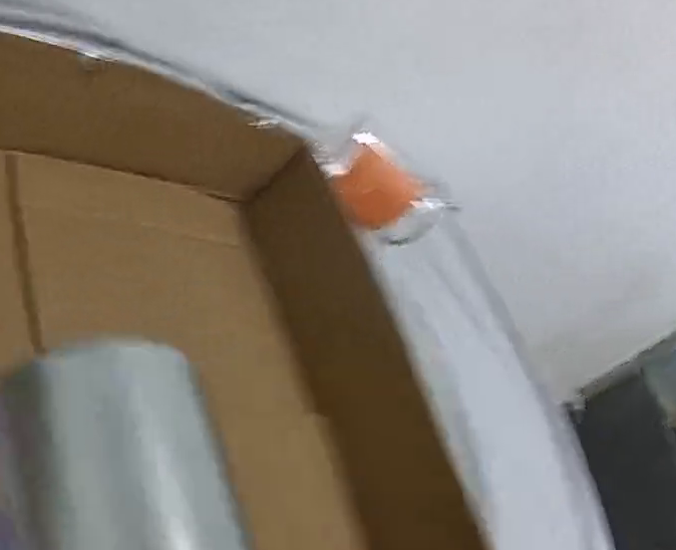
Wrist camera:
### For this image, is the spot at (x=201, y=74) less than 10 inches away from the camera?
No.

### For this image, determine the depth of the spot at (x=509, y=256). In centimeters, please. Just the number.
111.9

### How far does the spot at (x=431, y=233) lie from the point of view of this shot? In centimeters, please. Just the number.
76.6

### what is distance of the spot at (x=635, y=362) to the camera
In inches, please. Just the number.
92.5

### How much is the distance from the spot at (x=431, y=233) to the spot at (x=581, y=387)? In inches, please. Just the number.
78.1

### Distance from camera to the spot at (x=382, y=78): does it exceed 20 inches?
Yes.

